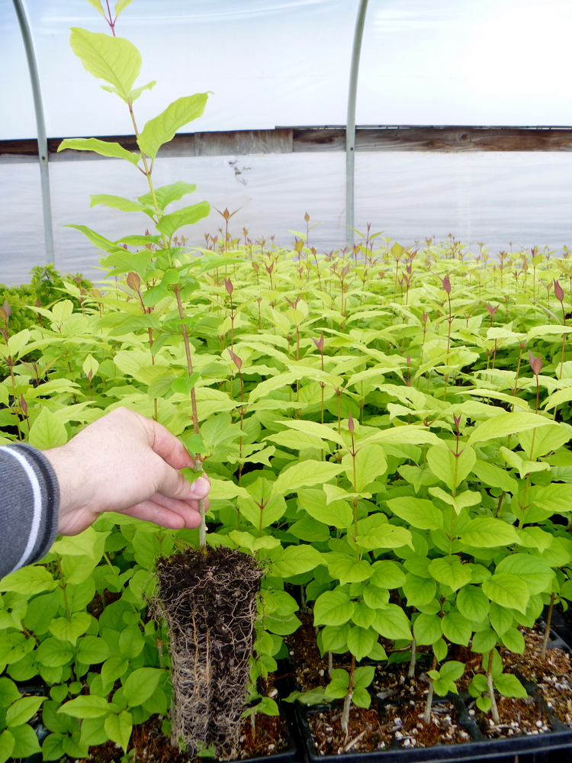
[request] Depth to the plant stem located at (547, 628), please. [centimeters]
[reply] 62.5 centimeters
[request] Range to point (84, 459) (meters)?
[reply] 0.409 meters
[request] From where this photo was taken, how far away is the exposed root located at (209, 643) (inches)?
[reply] 18.0 inches
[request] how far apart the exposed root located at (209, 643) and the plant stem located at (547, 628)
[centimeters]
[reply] 34.3 centimeters
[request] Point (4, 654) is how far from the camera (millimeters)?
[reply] 506 millimeters
